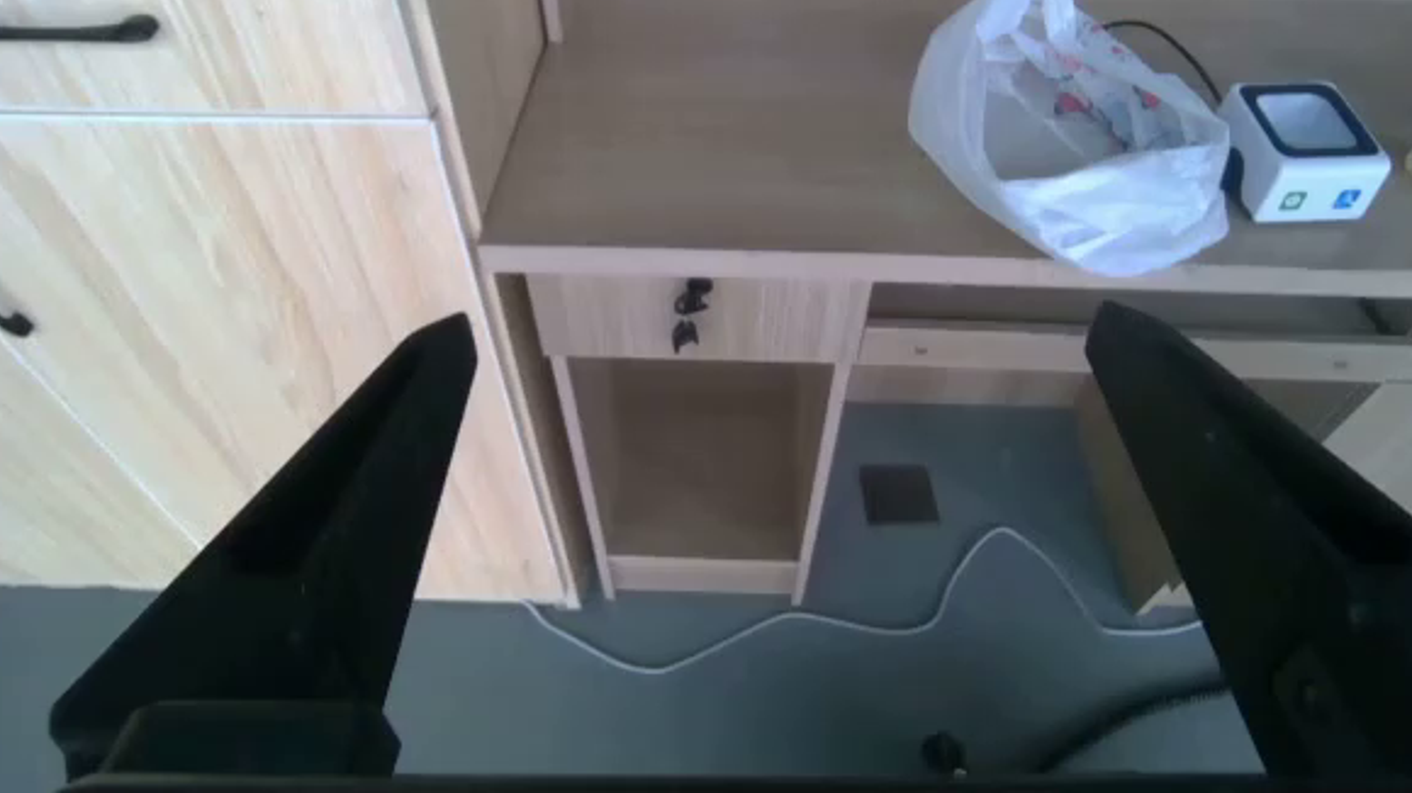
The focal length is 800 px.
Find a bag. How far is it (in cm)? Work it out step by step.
Location: (1074, 139)
Edges: (953, 15), (1189, 257)
Span in pixels = √((1189 − 953)² + (257 − 15)²) = 338 px
Real span ≈ 28.7 cm
Depth = focal length × real span / span in pixels = 800 × 28.7 / 338 = 67.9 cm
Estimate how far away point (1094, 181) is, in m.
0.56
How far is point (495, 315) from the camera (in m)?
0.69
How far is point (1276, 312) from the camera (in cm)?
73.3
